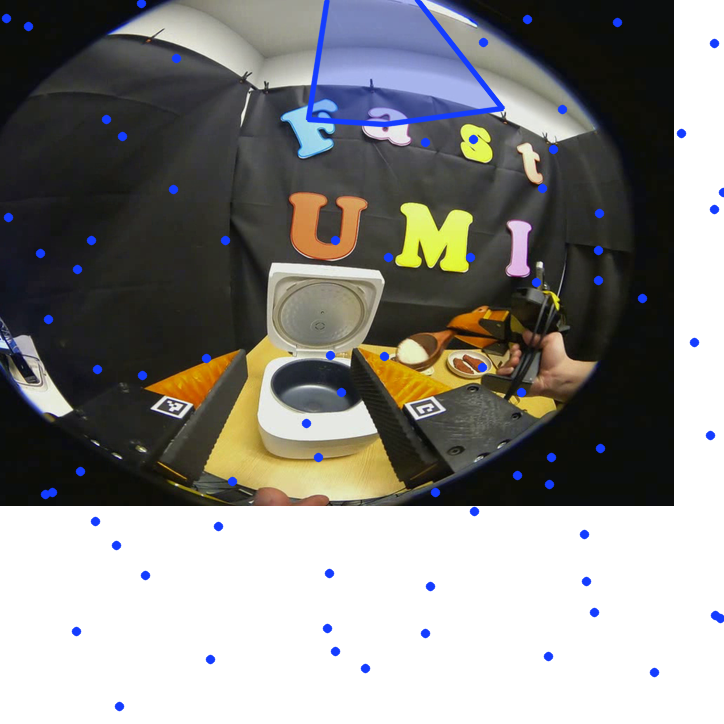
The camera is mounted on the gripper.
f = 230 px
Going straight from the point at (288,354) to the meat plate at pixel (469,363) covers 65.3 centimetres.
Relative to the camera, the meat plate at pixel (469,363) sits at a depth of 61.8 centimetres.
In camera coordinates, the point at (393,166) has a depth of 84.9 centimetres.
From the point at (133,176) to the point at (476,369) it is 132.6 centimetres.
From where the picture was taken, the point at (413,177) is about 84.4 centimetres away.
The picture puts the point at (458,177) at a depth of 81.3 centimetres.
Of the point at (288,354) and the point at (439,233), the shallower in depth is the point at (288,354).
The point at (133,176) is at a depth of 42.4 centimetres.
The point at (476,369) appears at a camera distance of 57.1 centimetres.
